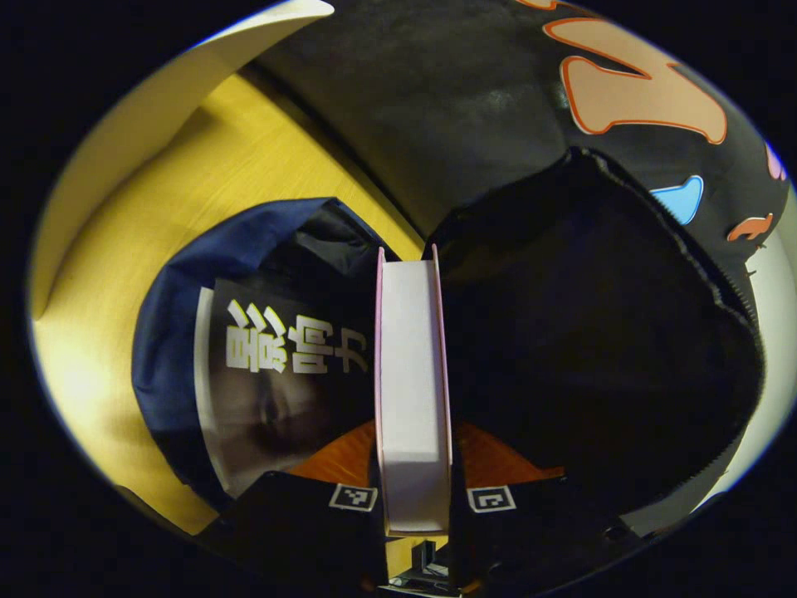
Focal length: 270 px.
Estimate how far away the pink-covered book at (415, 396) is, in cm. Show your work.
Actual span ≈ 3.3 cm
Endpoints: (374, 398), (447, 395)
Span in pixels = √((447 - 374)² + (398 - 395)²) = 73 px
Distance = focal length · actual span / span in pixels = 270 · 3.3 / 73 = 12.2 cm
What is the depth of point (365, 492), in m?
0.07
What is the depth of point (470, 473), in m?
0.08
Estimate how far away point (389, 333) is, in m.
0.13
